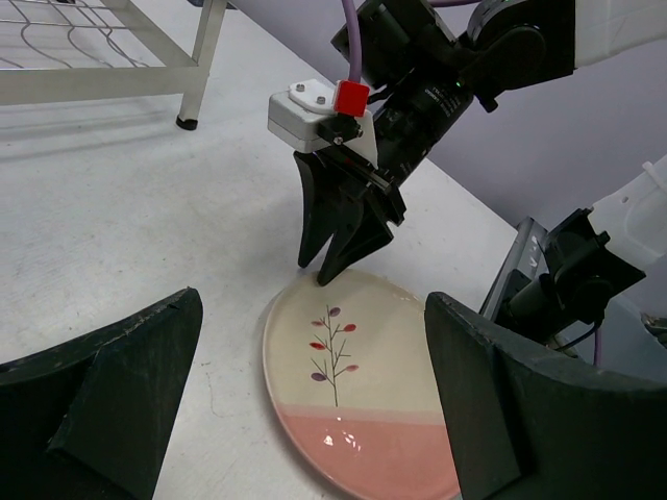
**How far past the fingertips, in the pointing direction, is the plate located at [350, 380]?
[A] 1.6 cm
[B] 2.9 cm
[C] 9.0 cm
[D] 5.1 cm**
D

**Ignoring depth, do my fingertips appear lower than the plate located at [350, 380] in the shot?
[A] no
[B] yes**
A

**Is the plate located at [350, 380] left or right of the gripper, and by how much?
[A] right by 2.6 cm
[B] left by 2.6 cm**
A

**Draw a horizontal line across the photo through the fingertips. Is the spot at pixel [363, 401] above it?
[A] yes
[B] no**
B

